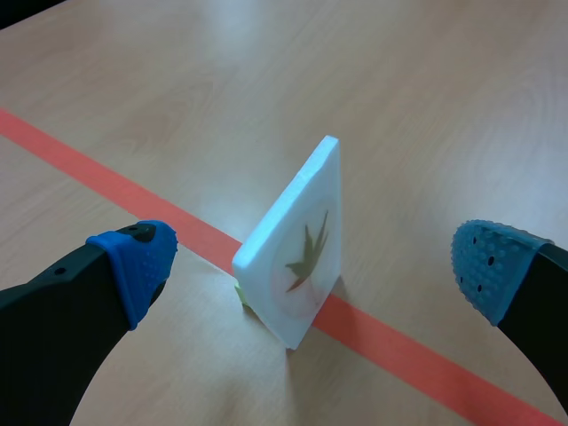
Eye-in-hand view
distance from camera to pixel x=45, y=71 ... 0.304 m.
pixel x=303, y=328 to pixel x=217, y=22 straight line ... 0.311 m.
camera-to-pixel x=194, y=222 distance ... 0.205 m.
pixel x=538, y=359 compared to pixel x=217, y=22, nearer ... Pixel x=538, y=359.
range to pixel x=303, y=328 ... 0.158 m.
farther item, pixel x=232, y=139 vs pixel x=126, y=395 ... Pixel x=232, y=139.
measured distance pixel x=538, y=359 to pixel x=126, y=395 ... 0.156 m.
